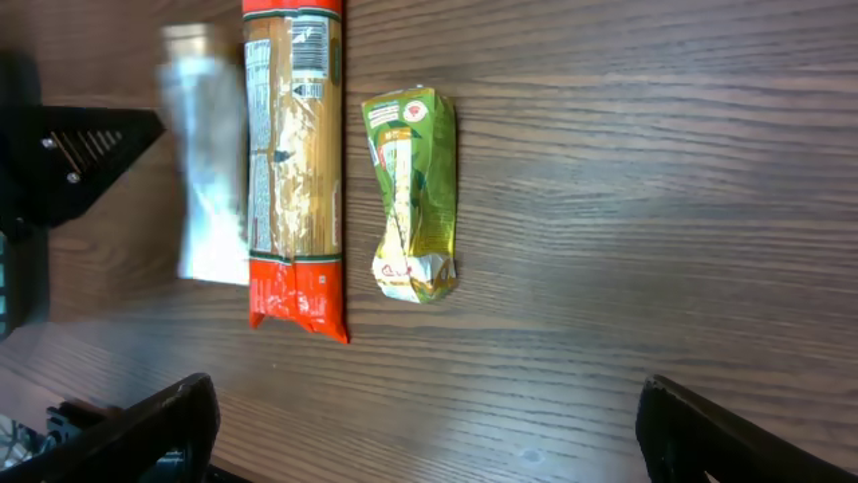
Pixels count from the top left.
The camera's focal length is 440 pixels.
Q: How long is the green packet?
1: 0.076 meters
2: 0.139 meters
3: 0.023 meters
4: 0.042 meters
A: 2: 0.139 meters
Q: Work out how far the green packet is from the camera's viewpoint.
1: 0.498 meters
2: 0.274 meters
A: 2: 0.274 meters
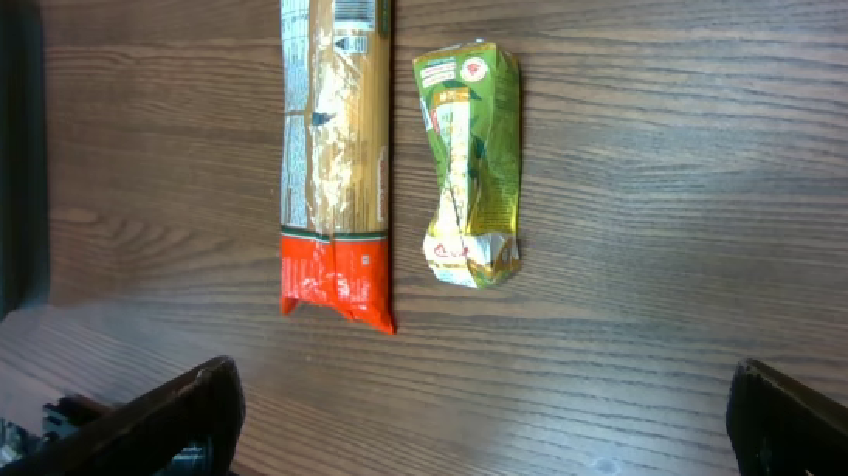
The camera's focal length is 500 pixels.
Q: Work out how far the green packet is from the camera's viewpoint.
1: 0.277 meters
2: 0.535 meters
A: 1: 0.277 meters
